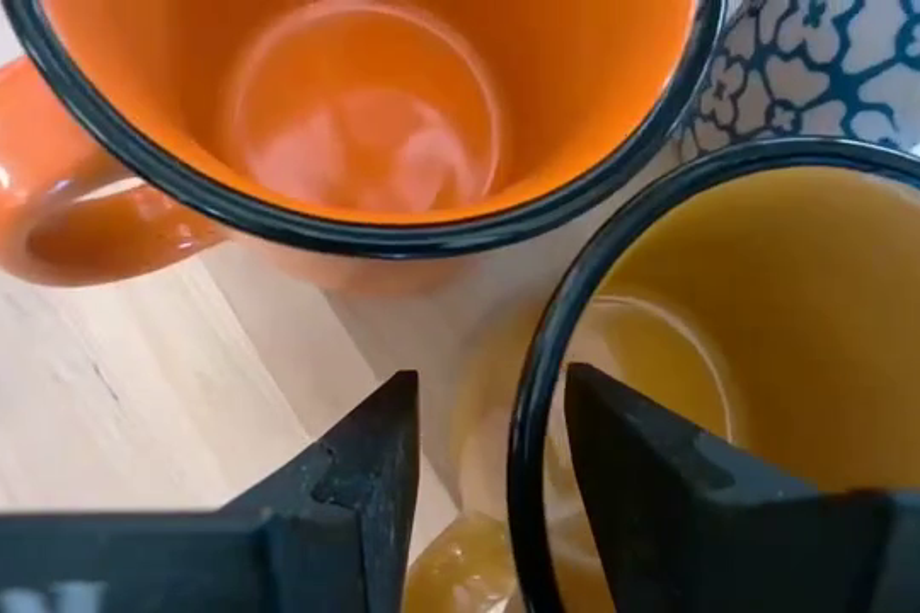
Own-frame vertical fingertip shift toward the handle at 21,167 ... up
